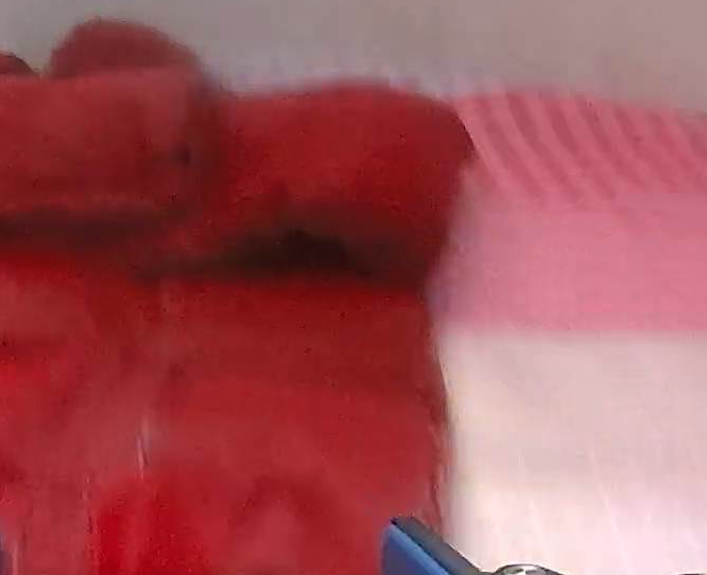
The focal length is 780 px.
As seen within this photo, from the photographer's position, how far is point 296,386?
25.2 cm

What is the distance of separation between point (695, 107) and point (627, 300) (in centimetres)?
29.0

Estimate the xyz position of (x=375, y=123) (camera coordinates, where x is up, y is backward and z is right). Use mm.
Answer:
(83, -399, 13)

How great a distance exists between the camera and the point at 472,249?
407mm

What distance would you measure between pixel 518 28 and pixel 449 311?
30.5 centimetres

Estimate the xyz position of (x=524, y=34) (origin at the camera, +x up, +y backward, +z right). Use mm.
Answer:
(192, -576, 137)

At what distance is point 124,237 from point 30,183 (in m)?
0.06

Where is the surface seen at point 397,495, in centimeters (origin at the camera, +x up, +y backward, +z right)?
(-5.9, -22.0, 1.4)

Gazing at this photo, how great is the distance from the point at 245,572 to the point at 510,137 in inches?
15.29

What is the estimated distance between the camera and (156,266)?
0.31 metres

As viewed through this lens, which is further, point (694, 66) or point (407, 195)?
point (694, 66)

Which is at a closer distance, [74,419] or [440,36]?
[74,419]

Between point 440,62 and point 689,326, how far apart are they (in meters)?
0.31

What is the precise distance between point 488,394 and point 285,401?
11.1 cm

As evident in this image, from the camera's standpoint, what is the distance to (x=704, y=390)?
32.7 centimetres

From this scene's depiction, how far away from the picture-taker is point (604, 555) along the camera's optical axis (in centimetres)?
25.4

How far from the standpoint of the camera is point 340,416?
0.24m

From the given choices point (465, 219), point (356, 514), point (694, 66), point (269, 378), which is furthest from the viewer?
point (694, 66)

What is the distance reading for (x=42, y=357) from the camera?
0.824 ft

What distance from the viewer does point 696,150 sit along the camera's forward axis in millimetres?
523

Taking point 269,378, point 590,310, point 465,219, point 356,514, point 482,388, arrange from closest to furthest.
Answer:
point 356,514 → point 269,378 → point 482,388 → point 590,310 → point 465,219

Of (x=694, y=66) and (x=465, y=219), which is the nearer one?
(x=465, y=219)

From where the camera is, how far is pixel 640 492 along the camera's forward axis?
0.913 ft
